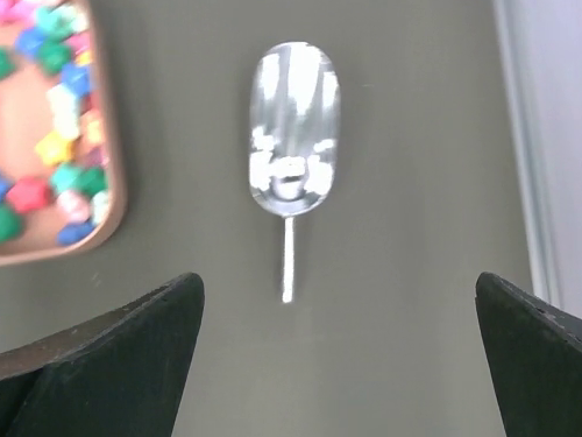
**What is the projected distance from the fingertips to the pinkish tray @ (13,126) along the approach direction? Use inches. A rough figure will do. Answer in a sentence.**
In the gripper's forward direction, the gap from the tips to the pinkish tray @ (13,126) measures 7 in.

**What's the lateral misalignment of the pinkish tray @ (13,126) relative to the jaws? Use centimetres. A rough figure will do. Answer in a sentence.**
The lateral offset of the pinkish tray @ (13,126) from the gripper fingertips is 23 cm to the left.

